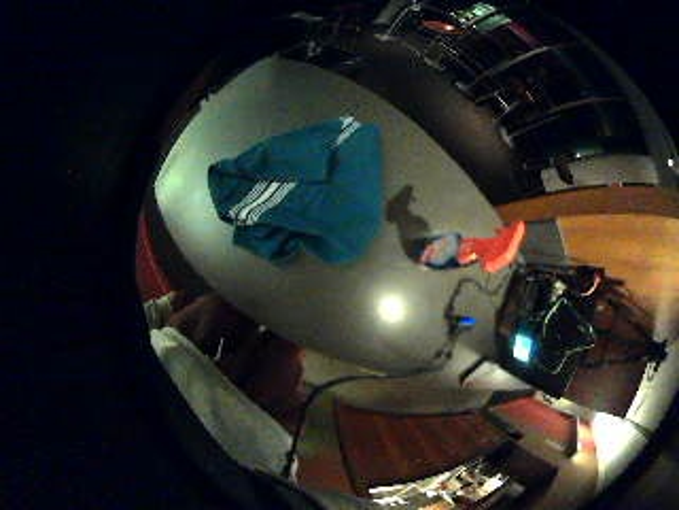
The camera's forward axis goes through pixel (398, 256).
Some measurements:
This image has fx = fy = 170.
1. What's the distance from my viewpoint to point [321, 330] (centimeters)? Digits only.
35
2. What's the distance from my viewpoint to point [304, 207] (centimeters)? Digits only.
31
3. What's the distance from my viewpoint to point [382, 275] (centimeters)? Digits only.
41
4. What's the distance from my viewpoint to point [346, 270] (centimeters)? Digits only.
37
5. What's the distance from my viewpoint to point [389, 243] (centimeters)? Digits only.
42
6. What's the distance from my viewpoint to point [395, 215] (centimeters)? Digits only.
42
